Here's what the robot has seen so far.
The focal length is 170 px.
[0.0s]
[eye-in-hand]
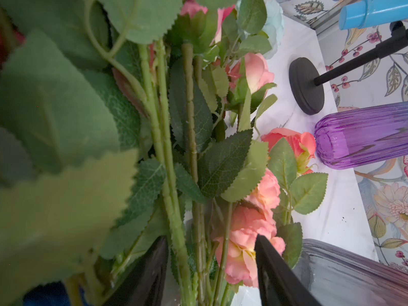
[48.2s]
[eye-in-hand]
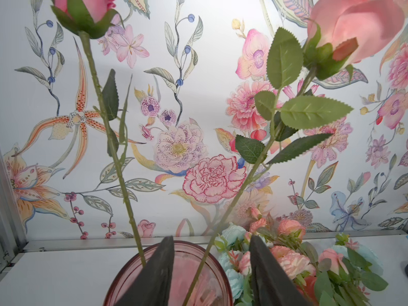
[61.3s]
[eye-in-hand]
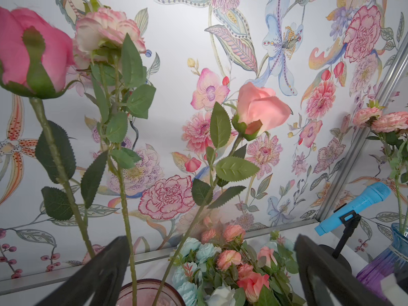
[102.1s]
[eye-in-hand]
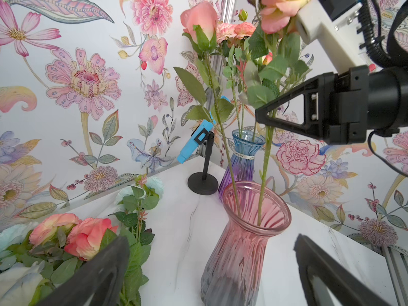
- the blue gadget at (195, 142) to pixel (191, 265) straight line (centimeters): 29.1
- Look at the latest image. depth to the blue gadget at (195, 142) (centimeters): 51.6
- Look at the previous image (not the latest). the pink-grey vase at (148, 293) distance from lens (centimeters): 20.4
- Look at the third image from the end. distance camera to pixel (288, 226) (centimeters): 42.6
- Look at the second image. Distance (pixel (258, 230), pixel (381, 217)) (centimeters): 49.0
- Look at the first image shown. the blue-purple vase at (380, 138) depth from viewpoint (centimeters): 25.7
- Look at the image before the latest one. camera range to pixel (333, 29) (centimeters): 45.0
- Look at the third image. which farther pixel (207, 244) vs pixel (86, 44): pixel (207, 244)
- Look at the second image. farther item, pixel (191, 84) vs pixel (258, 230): pixel (258, 230)
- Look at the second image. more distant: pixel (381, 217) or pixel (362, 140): pixel (381, 217)
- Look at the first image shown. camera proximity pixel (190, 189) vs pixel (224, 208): pixel (190, 189)
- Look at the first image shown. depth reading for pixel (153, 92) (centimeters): 8.1
